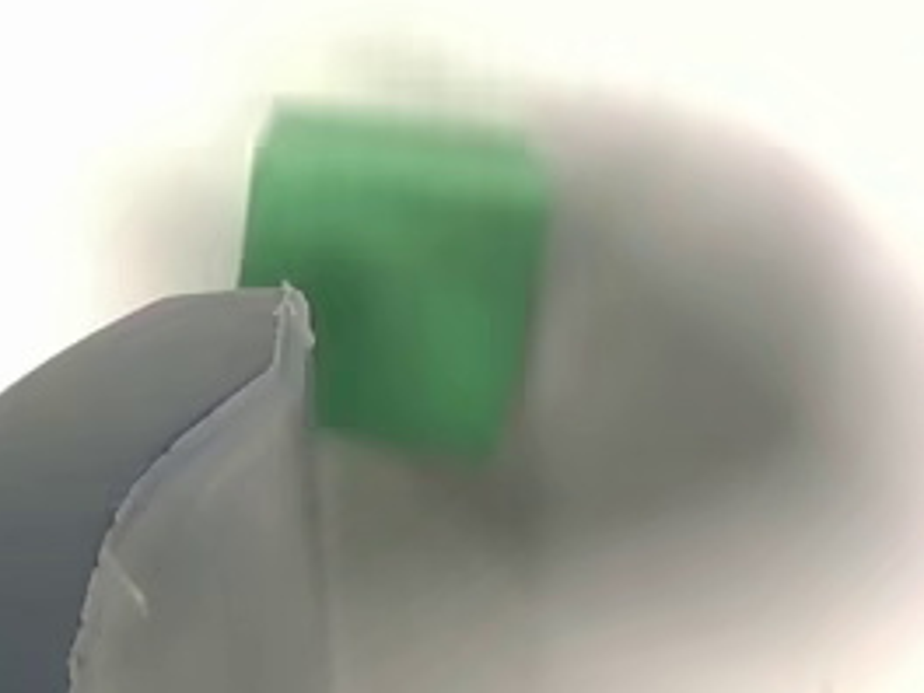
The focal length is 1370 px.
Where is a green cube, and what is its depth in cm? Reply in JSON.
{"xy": [397, 218], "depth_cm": 18.9}
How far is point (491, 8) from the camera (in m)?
0.209
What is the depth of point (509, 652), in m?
0.254
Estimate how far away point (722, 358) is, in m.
0.228
